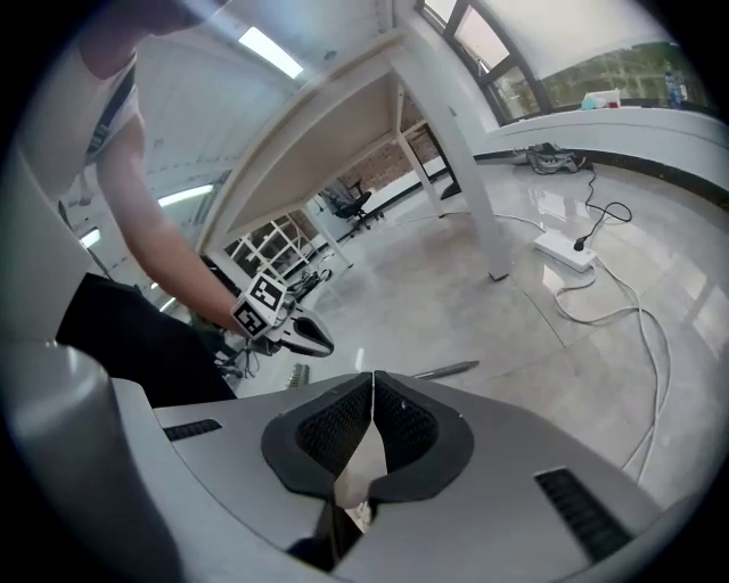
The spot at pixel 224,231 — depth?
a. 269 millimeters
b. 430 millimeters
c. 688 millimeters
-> b
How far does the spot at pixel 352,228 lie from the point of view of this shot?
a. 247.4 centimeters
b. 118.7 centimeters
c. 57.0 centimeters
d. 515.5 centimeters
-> a
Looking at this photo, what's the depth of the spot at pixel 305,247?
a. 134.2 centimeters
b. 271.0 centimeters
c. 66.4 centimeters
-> b
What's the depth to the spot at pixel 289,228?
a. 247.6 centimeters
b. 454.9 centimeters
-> a
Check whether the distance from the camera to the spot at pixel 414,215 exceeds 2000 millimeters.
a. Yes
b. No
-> b
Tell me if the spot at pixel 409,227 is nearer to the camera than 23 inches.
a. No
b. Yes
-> a
